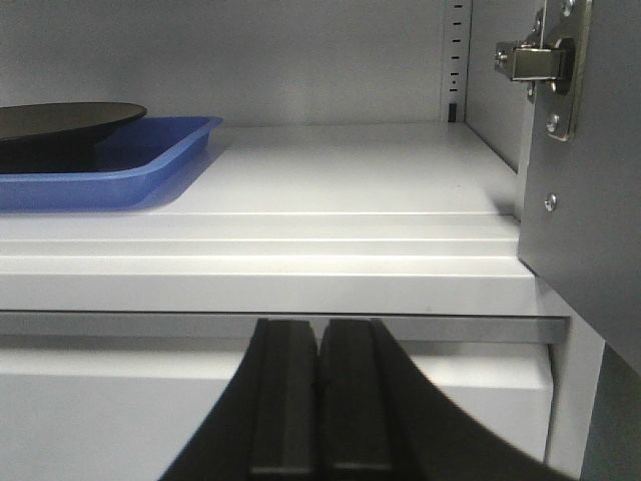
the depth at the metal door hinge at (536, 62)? ~0.222 metres
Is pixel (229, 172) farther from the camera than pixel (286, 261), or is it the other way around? pixel (229, 172)
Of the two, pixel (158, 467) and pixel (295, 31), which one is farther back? pixel (295, 31)
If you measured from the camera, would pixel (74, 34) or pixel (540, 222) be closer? pixel (540, 222)
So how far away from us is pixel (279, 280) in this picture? ~0.272 metres
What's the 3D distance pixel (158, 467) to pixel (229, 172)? ~0.249 metres
